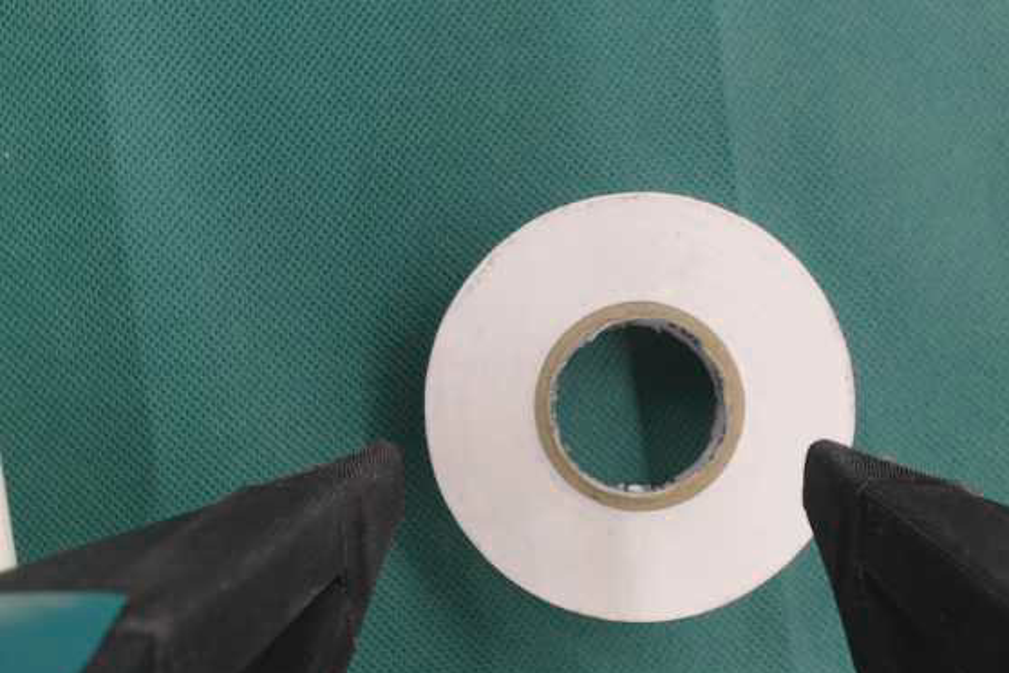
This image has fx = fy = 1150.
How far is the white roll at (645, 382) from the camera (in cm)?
20.2
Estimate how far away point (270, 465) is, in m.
0.219
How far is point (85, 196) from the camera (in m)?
0.218
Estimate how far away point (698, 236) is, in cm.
20.3
